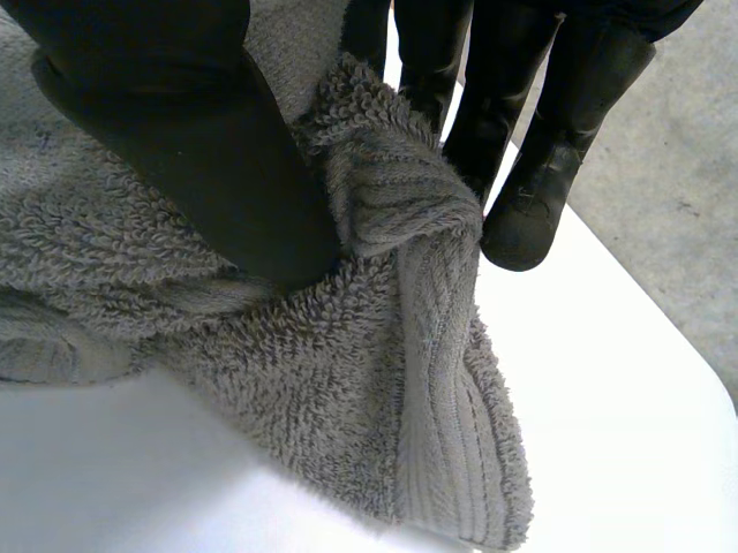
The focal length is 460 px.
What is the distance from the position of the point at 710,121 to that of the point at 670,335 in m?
0.27

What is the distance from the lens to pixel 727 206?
567mm

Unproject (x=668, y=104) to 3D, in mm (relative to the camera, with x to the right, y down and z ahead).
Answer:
(381, -212, 565)

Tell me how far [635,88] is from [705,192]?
0.16 meters

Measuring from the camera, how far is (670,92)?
22.05 inches

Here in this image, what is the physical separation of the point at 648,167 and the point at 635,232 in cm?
8.9

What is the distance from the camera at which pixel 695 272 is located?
60.7 centimetres

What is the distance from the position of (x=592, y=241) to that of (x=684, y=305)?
15.6 centimetres

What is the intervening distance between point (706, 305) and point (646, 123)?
0.26 metres

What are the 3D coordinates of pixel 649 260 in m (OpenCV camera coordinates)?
(0.399, -0.017, 0.631)

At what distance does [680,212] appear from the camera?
59.4 centimetres

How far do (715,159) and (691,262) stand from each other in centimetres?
13.5

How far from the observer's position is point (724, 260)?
586 millimetres

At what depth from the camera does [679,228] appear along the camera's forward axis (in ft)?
1.97

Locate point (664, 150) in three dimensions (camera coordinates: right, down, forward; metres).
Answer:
(0.387, -0.158, 0.581)

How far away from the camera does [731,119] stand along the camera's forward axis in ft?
1.77

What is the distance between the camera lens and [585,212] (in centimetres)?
65.4

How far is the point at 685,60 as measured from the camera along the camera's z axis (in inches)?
21.39
